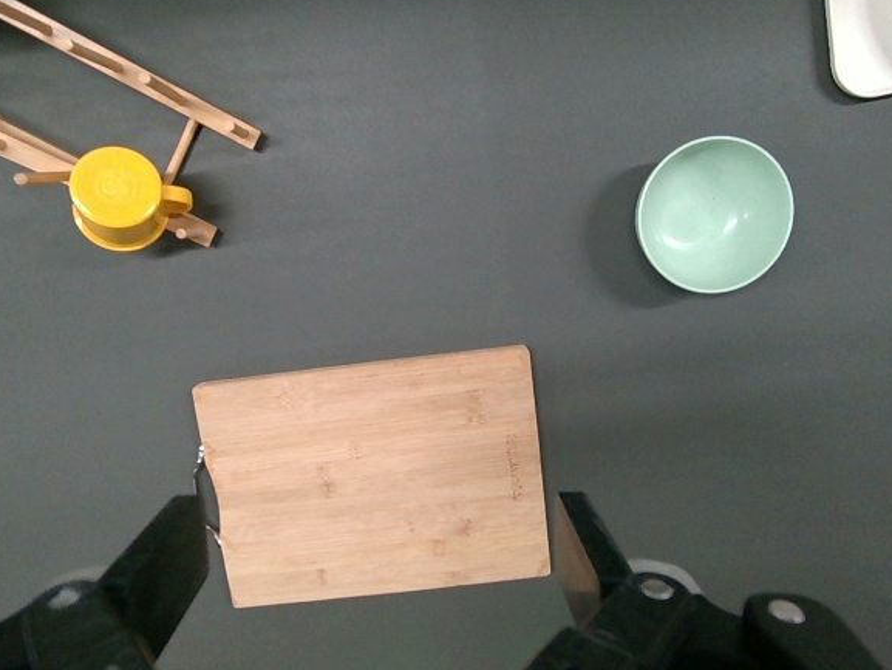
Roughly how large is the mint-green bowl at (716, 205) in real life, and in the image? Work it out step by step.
True size ≈ 13.2 cm
Edge pixels: (659, 271), (771, 158)
Size in pixels = √((771 − 659)² + (271 − 158)²) = 159 px
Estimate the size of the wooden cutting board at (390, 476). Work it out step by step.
True size ≈ 32.5 cm
Edge pixels: (217, 496), (539, 460)
Size in pixels = √((539 − 217)² + (496 − 460)²) = 324 px
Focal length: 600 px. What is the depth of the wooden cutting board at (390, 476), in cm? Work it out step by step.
Depth = focal length × true size ÷ size in pixels = 600 × 32.5 ÷ 324 = 60.2 cm
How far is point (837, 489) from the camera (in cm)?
60.1
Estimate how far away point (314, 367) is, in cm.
59.3
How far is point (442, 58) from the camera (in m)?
0.551
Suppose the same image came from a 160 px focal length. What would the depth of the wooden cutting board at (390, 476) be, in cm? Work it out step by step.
Depth = focal length × true size ÷ size in pixels = 160 × 32.5 ÷ 324 = 16.0 cm
